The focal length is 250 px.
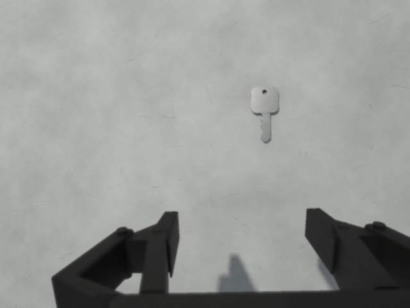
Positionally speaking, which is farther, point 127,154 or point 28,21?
point 28,21

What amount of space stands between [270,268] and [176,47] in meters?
0.217

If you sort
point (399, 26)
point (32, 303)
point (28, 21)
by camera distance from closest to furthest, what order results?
1. point (399, 26)
2. point (32, 303)
3. point (28, 21)

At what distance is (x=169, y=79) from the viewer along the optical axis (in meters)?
0.238

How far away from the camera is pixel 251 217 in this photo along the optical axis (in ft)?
0.717

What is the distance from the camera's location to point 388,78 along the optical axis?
0.690 feet

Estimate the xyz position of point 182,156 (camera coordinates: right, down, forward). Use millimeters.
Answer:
(-21, 3, 231)

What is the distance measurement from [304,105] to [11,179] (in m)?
0.293

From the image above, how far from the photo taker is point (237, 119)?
0.226 metres

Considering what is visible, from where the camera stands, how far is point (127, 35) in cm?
24.8

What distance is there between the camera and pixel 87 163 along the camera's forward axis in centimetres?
24.4

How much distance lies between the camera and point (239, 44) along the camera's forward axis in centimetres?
23.1

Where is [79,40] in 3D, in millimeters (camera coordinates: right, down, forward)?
(-127, -115, 255)

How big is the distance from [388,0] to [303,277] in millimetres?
246

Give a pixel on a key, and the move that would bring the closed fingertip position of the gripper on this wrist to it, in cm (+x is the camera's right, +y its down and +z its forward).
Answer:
(265, 107), offset (3.3, -7.7, 8.9)

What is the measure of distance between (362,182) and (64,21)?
322 mm

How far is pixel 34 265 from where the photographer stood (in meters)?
0.245

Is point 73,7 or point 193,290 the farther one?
point 73,7
